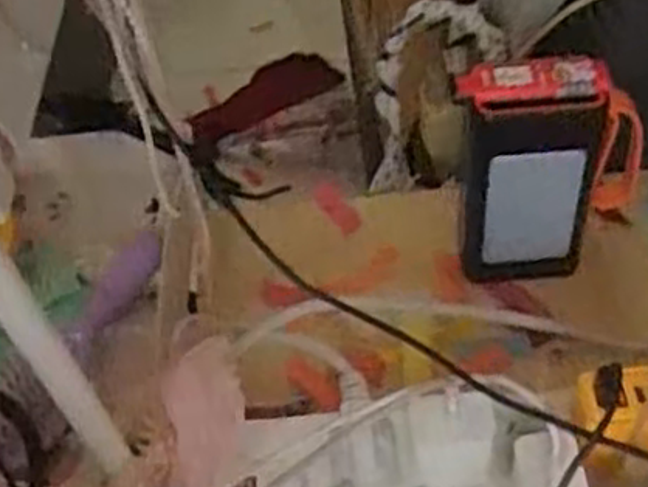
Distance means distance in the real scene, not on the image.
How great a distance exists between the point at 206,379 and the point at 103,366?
12.0 cm

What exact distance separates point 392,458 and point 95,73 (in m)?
0.327

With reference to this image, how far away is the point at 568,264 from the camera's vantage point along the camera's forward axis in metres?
0.629

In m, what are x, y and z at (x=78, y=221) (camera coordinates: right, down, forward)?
(-0.162, -0.015, 0.697)

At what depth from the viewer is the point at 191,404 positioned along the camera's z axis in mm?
518

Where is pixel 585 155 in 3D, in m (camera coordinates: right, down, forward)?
(0.135, -0.046, 0.544)

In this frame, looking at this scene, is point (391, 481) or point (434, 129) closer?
point (391, 481)

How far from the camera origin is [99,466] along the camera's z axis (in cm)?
50.1

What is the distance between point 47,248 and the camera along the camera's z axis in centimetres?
69.6

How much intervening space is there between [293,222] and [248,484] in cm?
20.6

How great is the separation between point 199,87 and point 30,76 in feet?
4.684

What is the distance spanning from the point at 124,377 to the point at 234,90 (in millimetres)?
1288

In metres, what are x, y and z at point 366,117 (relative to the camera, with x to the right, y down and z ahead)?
(0.064, -0.191, 1.583)

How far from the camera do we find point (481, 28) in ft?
2.206

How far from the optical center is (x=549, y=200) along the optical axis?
0.567 metres

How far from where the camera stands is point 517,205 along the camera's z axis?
57.1 cm

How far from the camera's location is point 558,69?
518mm

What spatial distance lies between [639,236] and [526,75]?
237mm

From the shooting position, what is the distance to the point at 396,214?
2.216 feet
